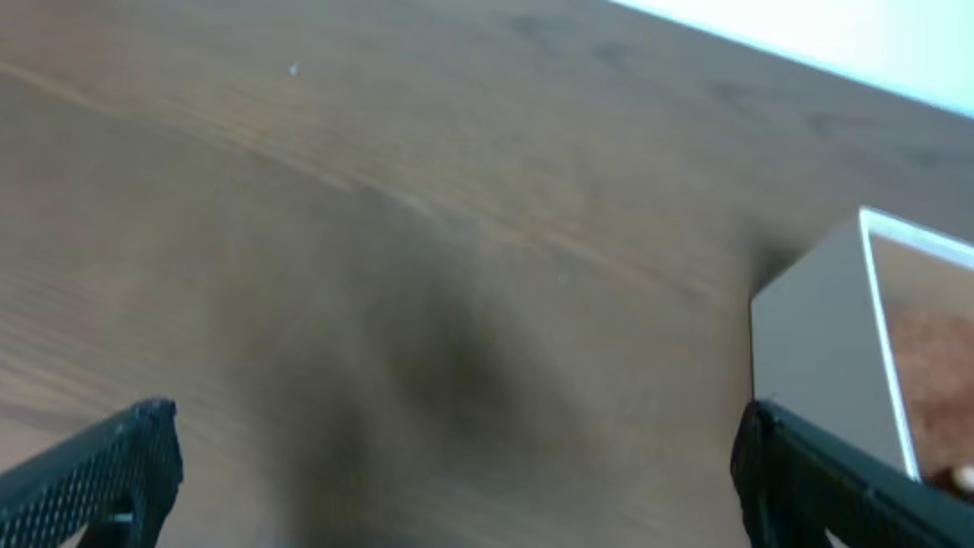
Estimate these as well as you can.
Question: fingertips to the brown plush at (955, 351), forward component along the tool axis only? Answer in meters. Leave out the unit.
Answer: 0.160

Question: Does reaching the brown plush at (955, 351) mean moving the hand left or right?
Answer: right

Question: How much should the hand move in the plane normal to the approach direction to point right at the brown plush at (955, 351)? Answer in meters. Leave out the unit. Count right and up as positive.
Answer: (0.252, -0.110)

